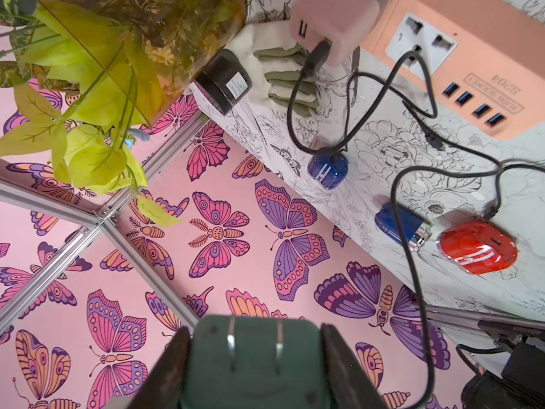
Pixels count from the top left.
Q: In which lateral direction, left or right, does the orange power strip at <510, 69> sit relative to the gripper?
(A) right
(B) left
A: A
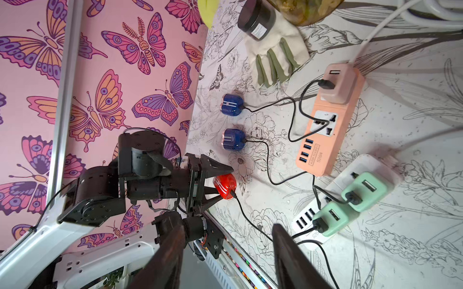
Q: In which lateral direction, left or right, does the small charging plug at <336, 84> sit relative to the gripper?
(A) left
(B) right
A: B
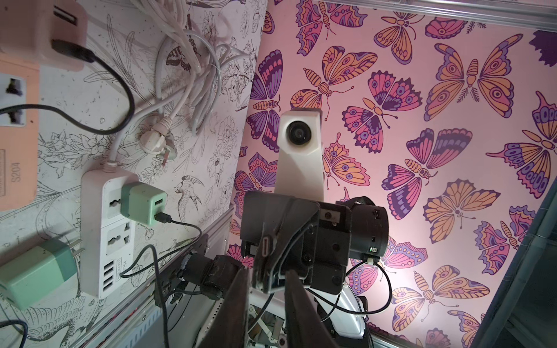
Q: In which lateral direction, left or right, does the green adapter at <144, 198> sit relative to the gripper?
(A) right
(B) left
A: B
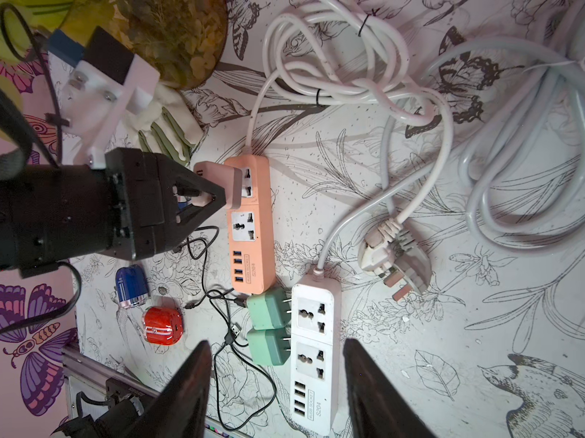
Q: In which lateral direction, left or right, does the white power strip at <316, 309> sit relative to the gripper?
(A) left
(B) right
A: B
